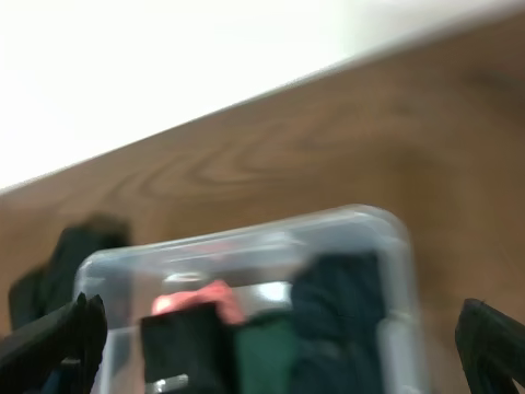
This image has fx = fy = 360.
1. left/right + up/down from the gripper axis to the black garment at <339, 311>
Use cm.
It's 5.8 cm to the right and 18.5 cm down in the gripper's frame.
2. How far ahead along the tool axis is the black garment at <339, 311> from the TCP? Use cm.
20.7 cm in the pointing direction.
